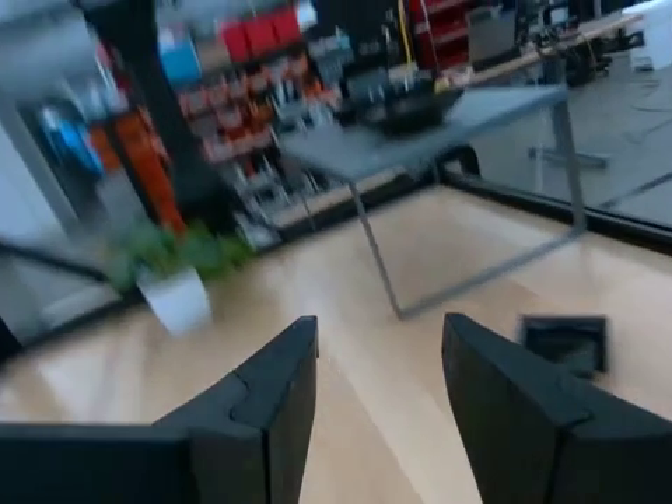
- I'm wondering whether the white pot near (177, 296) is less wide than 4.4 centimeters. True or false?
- false
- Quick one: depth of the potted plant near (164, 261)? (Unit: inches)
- 21.6 inches
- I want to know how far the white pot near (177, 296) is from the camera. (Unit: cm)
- 55.2 centimeters
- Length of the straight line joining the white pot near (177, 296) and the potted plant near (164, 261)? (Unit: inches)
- 1.8 inches
